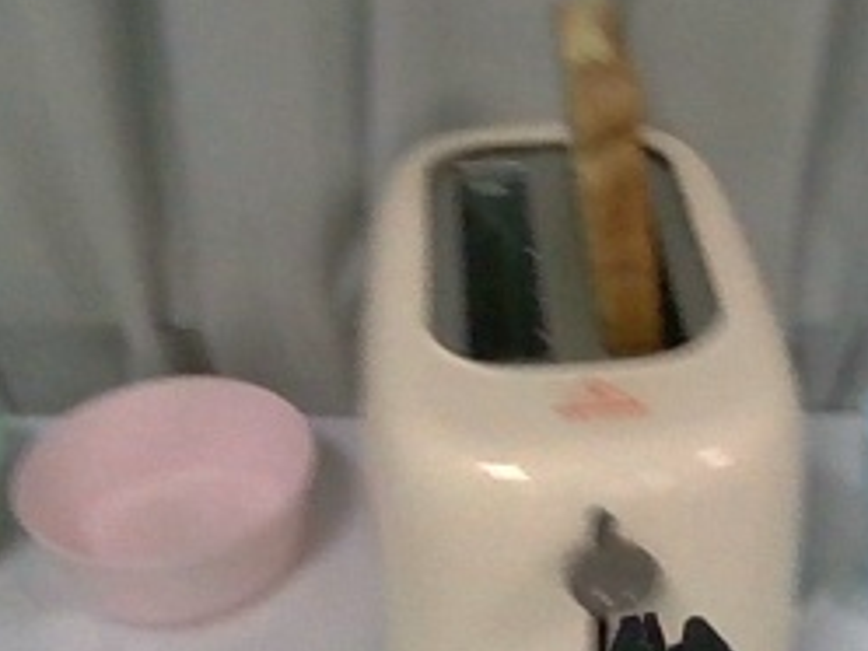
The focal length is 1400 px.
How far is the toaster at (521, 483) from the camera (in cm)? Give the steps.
Actual size ≈ 12.2 cm
Edge pixels: (368, 494), (804, 465)
Size in the image = √((804 - 368)² + (494 - 465)²) = 437 px
Distance = focal length · actual size / size in the image = 1400 · 12.2 / 437 = 39.1 cm
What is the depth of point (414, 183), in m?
0.508
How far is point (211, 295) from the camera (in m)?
0.596
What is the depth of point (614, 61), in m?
0.412
